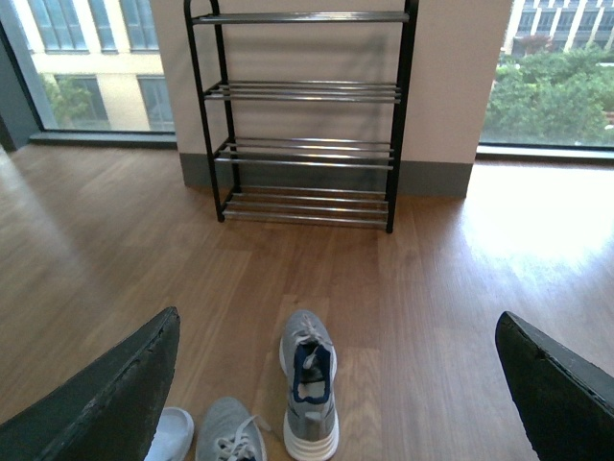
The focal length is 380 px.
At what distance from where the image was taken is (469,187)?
1310 millimetres

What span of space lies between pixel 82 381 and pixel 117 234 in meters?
1.12

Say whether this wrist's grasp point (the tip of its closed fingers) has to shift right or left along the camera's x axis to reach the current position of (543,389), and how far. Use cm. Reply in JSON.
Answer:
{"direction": "right", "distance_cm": 4.3}

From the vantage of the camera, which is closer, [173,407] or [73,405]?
[73,405]

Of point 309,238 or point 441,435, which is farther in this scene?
point 309,238

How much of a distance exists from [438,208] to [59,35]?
1875mm

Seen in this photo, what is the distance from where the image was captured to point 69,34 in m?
1.76

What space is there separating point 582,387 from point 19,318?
1.01 metres

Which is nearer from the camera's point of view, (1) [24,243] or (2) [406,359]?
(2) [406,359]

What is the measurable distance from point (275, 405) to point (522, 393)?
0.61 m

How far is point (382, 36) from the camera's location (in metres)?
1.03

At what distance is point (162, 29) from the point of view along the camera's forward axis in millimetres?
1123

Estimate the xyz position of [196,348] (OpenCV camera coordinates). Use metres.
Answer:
(-0.216, 0.219, 0.740)

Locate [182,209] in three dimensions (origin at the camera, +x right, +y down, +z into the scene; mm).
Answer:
(-389, -79, 1192)

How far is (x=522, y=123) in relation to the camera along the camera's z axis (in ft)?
5.03

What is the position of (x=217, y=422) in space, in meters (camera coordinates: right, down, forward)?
(-0.136, 0.282, 0.573)

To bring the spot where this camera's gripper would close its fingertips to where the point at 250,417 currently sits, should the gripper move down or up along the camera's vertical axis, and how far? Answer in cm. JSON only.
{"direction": "down", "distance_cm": 26.1}

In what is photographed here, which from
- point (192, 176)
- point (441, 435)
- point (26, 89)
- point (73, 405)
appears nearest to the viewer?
point (73, 405)

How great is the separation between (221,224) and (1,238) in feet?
2.00

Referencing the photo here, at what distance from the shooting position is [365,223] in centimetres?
111.5

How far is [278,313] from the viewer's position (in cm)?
81.2

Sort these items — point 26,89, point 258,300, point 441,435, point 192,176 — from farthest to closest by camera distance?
point 26,89 > point 192,176 > point 258,300 > point 441,435

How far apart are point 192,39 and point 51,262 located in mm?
669

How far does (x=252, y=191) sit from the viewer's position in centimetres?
132.3

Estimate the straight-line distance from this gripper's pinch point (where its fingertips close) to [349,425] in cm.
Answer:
58.5

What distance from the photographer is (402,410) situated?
0.63 meters

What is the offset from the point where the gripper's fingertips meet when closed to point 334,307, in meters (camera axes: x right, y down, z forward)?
(0.050, 0.134, 0.723)
